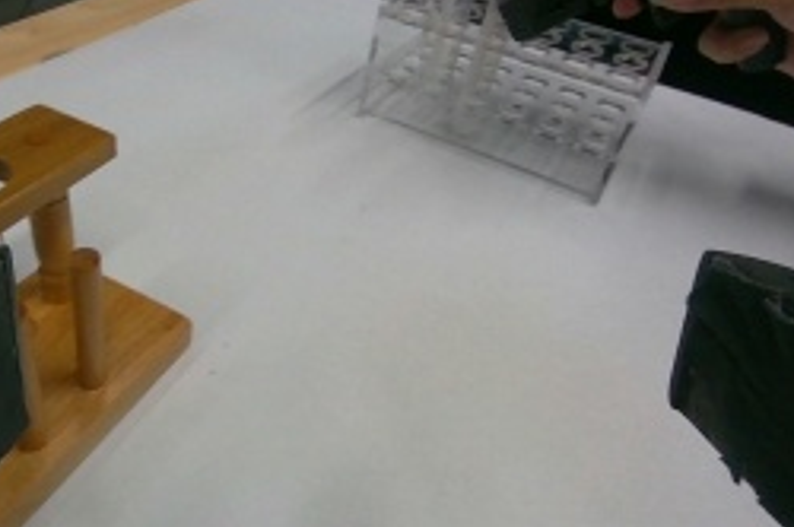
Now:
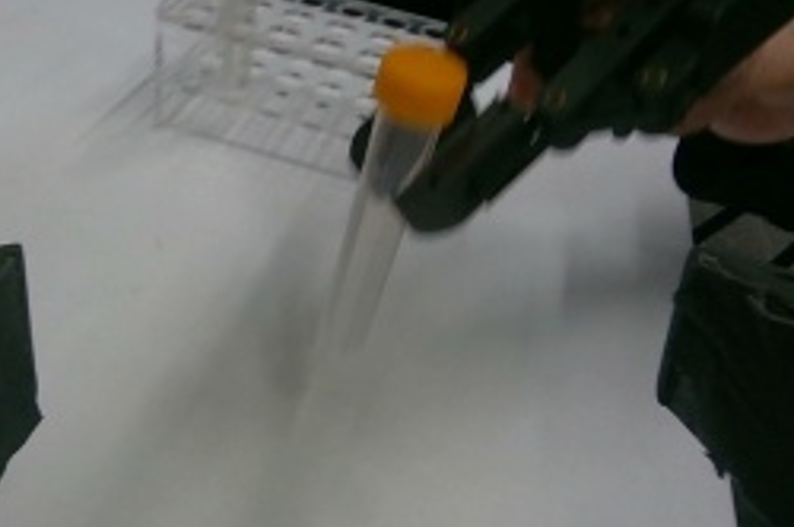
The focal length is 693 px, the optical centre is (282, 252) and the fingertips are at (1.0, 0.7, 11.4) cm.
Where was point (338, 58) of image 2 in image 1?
[541, 60]
